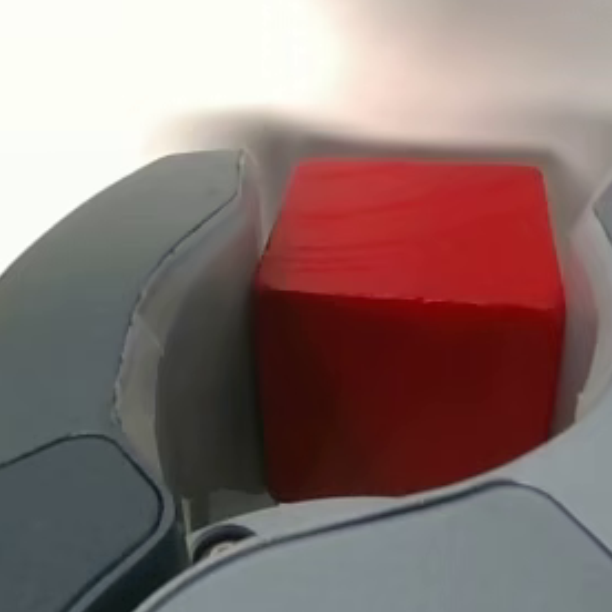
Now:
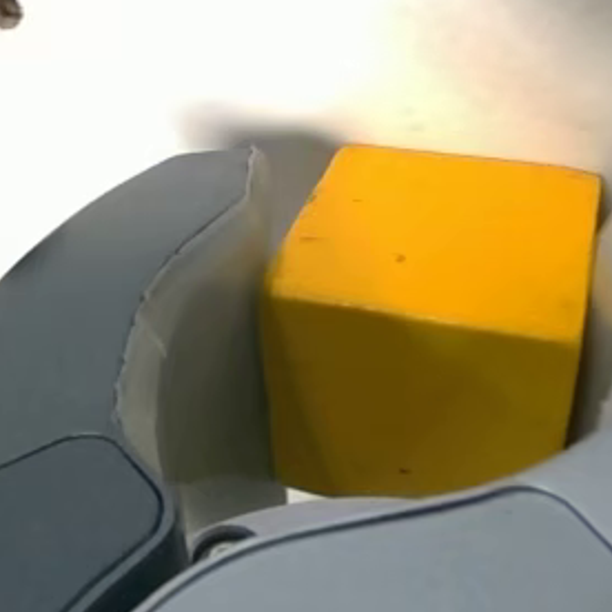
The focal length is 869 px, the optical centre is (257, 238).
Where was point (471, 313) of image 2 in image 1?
moved
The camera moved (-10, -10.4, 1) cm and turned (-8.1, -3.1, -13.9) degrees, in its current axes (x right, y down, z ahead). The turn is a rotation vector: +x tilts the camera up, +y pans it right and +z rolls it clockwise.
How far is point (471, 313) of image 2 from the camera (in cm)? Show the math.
In image 1: it moved, so can't triangulate
Depth ≈ 10.3 cm
